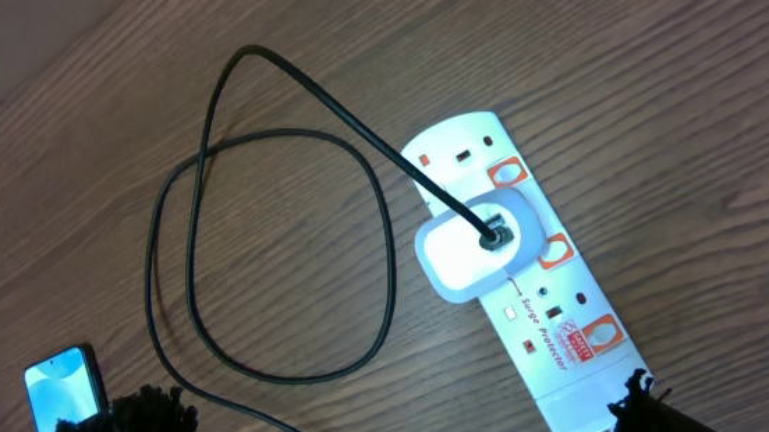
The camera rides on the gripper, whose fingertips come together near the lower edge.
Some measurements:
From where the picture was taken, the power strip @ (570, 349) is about 260 mm away.
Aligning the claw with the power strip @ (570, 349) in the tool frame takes 97 mm right and 90 mm down.
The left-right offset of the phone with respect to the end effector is 293 mm left.
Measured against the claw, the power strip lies right.
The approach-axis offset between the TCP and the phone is 229 mm.
